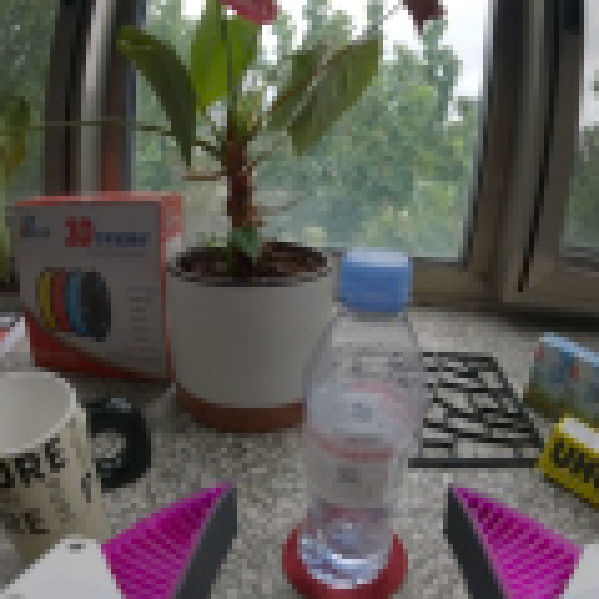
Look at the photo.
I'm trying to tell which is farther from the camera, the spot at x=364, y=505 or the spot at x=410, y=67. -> The spot at x=410, y=67
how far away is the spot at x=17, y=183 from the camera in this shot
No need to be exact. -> 73 centimetres
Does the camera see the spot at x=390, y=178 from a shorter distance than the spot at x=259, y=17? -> Nope
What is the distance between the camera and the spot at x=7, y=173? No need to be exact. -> 43 centimetres
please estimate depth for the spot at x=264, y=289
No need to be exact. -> 36 centimetres
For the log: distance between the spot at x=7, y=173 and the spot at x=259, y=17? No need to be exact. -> 35 centimetres
